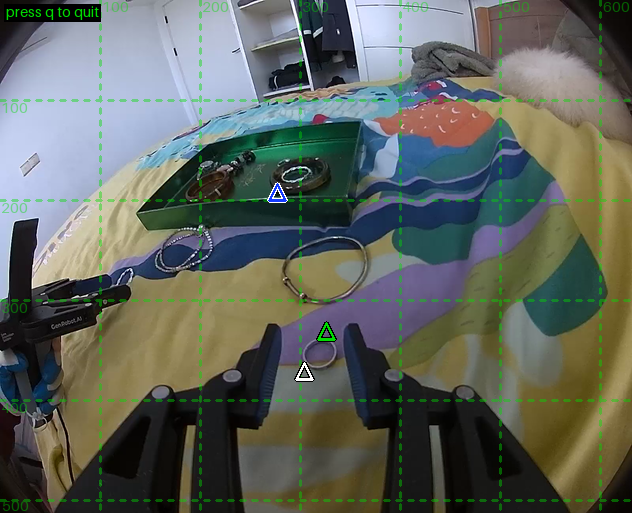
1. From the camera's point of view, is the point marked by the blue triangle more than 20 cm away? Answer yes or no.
yes
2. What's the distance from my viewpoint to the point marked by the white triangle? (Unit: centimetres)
around 13.5 cm
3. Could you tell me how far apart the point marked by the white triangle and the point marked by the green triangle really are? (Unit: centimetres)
around 3.0 cm
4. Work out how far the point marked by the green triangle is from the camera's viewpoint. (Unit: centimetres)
around 15.1 cm
